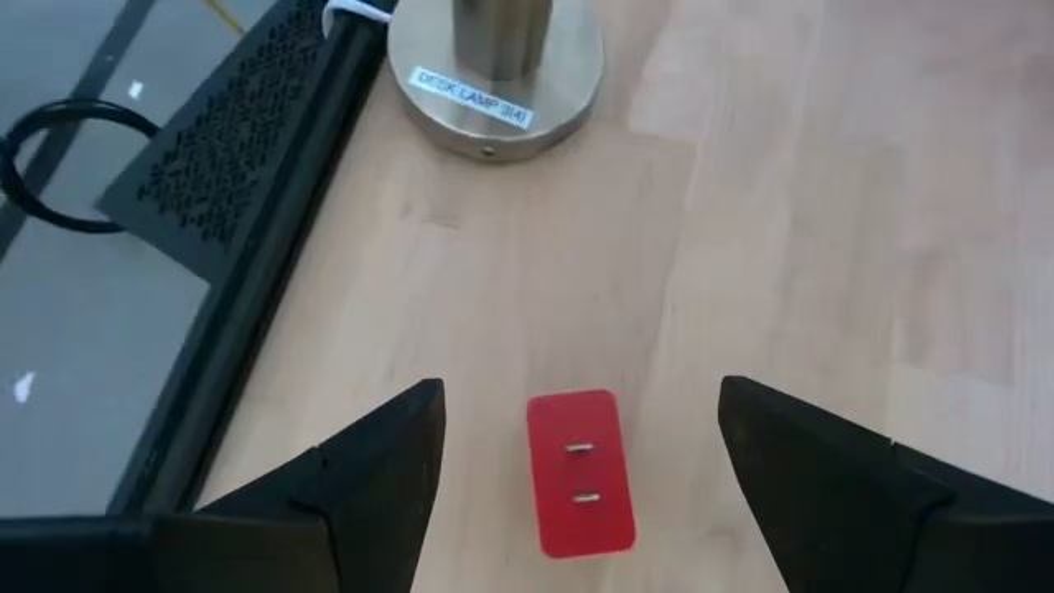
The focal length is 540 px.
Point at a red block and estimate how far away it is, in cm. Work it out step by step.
Location: (580, 470)
Opposite edges: (571, 393), (589, 554)
Span in pixels = √((589 - 571)² + (554 - 393)²) = 162 px
Real span ≈ 4.4 cm
Distance from the camera = focal length × real span / span in pixels = 540 × 4.4 / 162 = 14.7 cm
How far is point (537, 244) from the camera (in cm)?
23.0
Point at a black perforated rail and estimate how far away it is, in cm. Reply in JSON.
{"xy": [233, 150], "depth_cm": 56.0}
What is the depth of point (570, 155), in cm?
24.1
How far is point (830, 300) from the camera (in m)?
0.219
